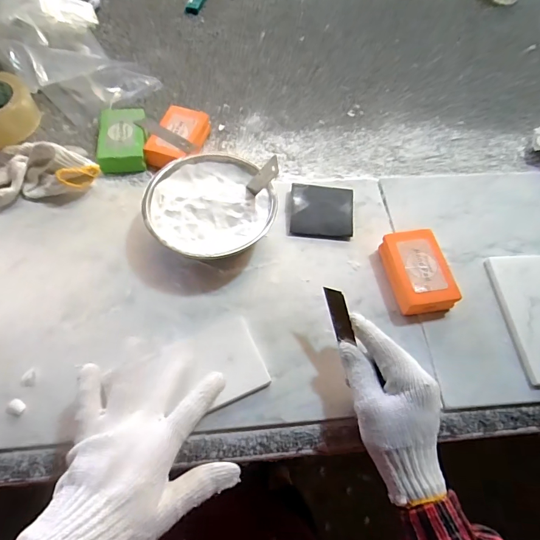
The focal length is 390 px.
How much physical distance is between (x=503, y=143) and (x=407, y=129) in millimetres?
154

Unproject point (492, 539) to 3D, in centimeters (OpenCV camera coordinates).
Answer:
(16.9, 20.5, 29.6)

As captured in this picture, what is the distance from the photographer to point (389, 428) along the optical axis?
32.0cm

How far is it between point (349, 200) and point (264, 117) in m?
0.22

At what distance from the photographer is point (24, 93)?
21.27 inches

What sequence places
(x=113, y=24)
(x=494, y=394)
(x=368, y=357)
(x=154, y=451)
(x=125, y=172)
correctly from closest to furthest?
(x=154, y=451) < (x=368, y=357) < (x=494, y=394) < (x=125, y=172) < (x=113, y=24)

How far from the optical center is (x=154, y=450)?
0.966 ft

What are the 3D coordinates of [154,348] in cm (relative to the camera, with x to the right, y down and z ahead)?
(-11.8, 8.0, 39.5)

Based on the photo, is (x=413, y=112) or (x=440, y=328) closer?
(x=440, y=328)

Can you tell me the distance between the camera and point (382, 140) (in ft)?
1.97

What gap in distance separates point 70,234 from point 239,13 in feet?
1.86

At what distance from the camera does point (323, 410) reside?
1.254 feet

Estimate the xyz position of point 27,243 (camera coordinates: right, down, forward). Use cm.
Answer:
(-28.8, -3.1, 46.1)

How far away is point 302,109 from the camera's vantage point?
24.75 inches

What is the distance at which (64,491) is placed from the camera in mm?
271

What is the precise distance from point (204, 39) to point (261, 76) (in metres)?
0.14

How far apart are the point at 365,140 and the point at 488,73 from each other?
33.3cm

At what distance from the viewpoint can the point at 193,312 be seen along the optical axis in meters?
0.42

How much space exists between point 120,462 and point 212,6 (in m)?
0.81

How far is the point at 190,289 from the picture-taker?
0.44 m

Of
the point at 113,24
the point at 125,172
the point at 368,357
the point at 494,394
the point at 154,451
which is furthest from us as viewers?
the point at 113,24

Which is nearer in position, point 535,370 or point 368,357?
point 368,357

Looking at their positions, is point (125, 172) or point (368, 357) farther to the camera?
point (125, 172)
